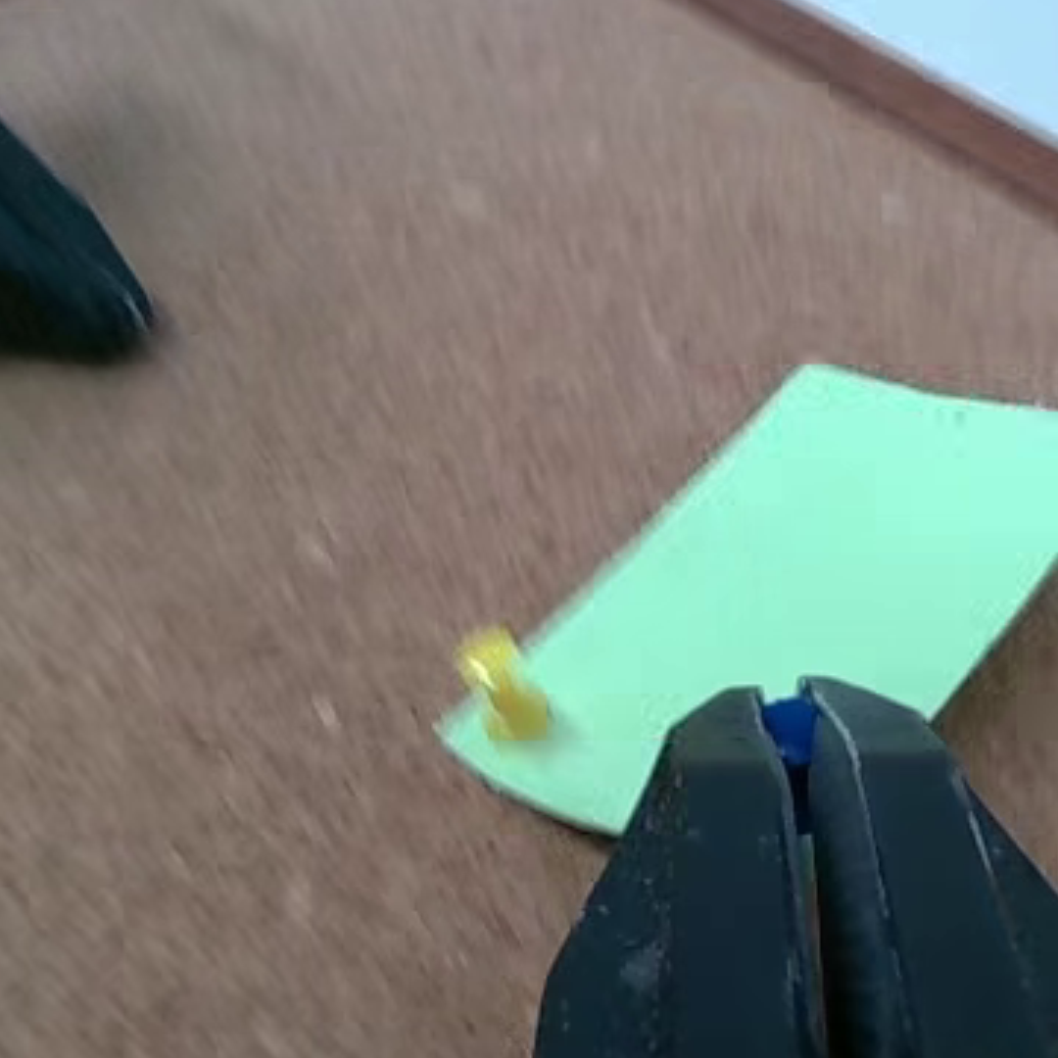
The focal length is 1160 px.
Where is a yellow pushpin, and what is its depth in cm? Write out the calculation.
Pixel: (504, 692)
Endpoints: (477, 631), (527, 738)
Size in the image = sqrt((527 - 477)**2 + (738 - 631)**2) = 118 px
True size ~ 1.3 cm
Depth = focal length * true size / size in the image = 1160 * 1.3 / 118 = 12.8 cm
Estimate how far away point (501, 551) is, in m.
0.15
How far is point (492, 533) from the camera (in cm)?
15.0
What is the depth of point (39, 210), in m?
0.17
